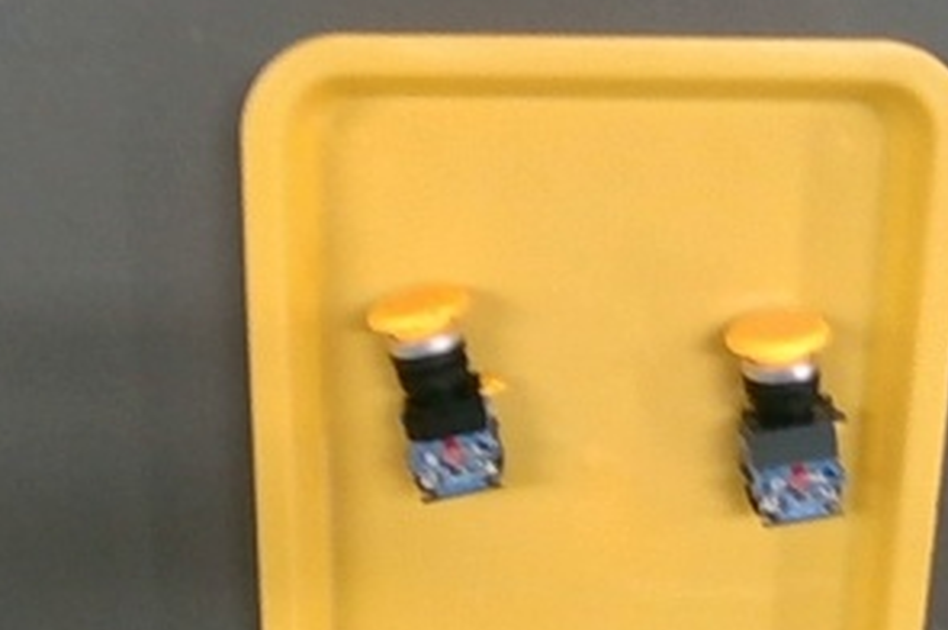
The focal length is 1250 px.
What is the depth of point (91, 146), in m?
0.484
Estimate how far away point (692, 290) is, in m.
0.495
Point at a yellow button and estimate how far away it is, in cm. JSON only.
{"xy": [776, 339], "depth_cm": 46.9}
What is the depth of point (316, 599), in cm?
51.7
